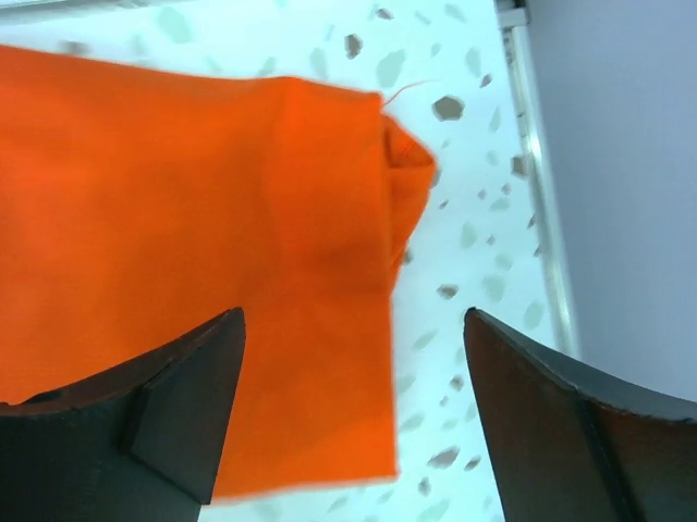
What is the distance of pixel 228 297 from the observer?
22.1cm

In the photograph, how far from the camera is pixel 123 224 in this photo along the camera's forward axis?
20.0 cm

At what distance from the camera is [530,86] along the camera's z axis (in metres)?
0.269

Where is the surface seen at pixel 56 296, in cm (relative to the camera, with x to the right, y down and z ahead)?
(-13.9, 1.3, 19.5)

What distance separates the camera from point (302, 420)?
0.237m

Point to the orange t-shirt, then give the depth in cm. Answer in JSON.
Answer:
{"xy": [186, 218], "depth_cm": 20.9}

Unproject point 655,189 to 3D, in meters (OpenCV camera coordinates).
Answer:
(0.167, -0.044, 0.237)

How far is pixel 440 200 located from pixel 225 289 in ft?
0.433

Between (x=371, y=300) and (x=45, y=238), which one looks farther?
(x=371, y=300)

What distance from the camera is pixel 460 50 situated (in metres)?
0.247

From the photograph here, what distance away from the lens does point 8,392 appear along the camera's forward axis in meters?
0.192

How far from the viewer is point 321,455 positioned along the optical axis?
0.800 ft

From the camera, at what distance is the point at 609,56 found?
0.240 metres

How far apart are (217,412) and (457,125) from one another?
207 mm

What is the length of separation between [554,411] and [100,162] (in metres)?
0.206

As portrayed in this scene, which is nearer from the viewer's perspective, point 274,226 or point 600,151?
point 274,226

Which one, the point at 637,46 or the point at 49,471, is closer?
the point at 49,471

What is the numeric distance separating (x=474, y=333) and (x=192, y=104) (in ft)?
0.550
